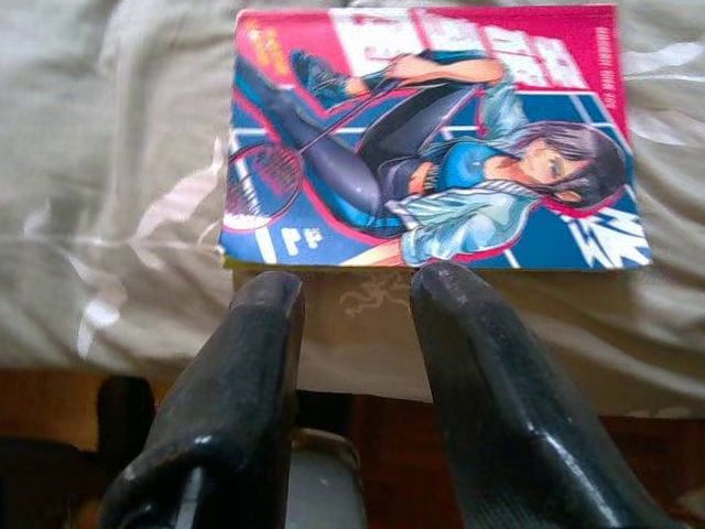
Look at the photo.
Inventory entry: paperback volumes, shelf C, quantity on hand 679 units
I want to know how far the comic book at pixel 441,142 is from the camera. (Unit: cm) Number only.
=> 23.9
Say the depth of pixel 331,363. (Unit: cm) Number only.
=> 26.1
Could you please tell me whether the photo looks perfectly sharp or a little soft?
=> A little soft and grainy
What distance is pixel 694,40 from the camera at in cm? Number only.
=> 24.6
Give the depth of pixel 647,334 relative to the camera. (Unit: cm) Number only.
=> 24.4
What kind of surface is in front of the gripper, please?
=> Shiny beige patterned fabric
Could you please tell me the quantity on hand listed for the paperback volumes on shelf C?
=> 679 units
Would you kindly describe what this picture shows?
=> Two dark gripper fingers point towards a colourful comic book, with an illustrated character holding a racket on its cover, lying on a pale fabric surface.
